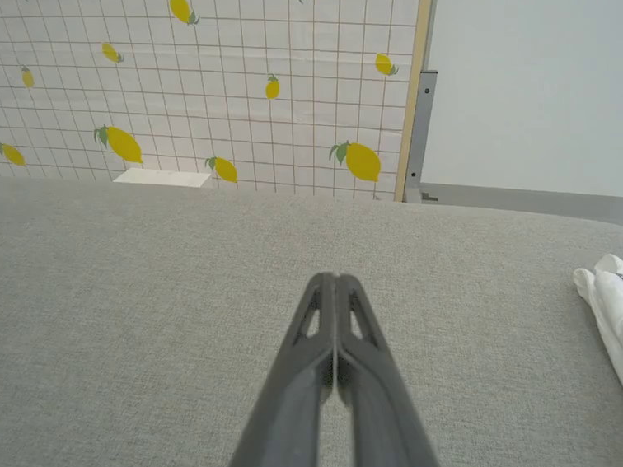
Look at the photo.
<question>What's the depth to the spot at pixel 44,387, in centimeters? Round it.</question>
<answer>about 24 centimeters</answer>
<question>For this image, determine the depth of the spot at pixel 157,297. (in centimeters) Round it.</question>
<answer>about 30 centimeters</answer>
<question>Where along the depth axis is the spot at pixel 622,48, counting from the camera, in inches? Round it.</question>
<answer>about 35 inches</answer>
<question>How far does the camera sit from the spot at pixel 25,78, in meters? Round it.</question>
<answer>about 0.97 meters</answer>
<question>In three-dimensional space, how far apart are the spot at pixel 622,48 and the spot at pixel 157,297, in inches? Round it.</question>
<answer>about 43 inches</answer>
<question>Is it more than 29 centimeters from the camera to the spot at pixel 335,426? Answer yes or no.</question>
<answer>no</answer>
